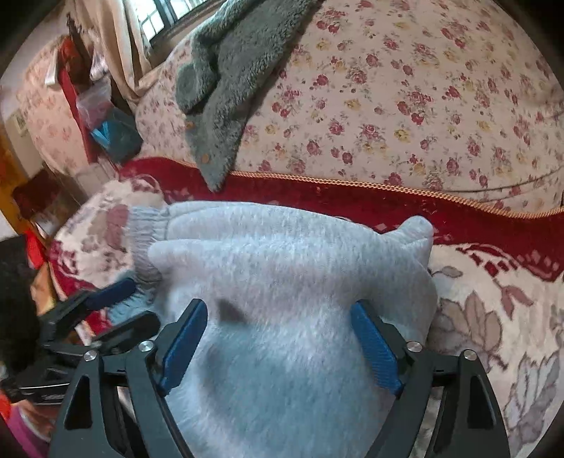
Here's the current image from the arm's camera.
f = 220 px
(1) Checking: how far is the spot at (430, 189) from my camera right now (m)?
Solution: 0.296
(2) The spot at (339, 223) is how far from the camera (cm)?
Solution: 13.4
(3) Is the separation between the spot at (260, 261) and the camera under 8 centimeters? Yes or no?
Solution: no
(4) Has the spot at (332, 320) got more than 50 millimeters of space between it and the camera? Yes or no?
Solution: yes
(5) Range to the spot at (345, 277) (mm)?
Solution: 116
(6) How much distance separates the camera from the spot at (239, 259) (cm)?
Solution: 12.6
